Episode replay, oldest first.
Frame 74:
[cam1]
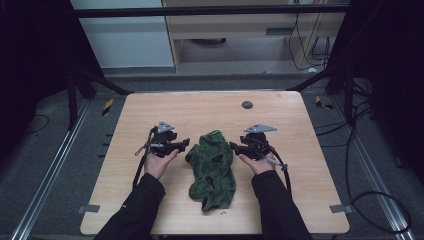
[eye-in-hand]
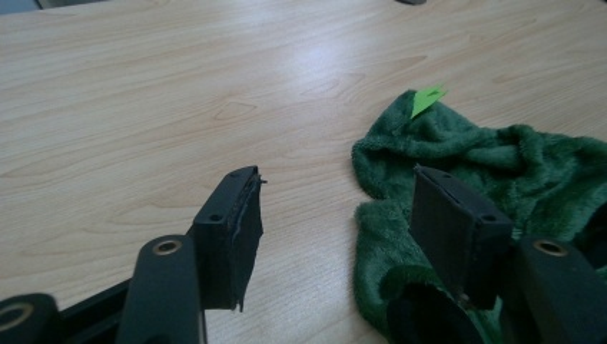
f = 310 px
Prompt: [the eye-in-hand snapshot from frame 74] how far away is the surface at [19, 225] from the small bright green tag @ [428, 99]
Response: 24.7 cm

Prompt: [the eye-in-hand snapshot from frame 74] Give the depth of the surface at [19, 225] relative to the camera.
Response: 16.3 cm

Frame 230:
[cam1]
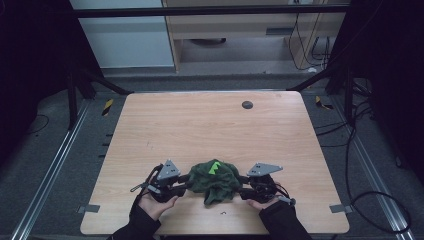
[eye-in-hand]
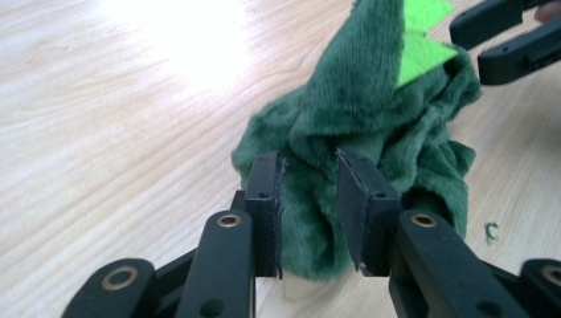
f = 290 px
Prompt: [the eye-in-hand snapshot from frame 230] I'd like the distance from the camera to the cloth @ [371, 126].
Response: 13.8 cm

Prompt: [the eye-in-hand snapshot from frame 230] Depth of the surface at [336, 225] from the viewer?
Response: 14.4 cm

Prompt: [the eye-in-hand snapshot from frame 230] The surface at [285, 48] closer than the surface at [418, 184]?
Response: no

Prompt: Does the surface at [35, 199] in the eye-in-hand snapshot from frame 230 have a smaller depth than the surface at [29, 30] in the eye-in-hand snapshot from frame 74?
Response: yes

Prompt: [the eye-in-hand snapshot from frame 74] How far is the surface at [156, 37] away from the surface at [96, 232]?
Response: 18.2 cm

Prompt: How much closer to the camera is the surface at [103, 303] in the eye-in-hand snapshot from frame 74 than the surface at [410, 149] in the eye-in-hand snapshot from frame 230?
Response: 8.6 cm

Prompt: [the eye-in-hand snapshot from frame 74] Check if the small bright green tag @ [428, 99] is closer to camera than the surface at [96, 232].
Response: no

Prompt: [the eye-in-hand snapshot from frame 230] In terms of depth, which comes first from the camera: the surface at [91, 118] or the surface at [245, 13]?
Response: the surface at [91, 118]

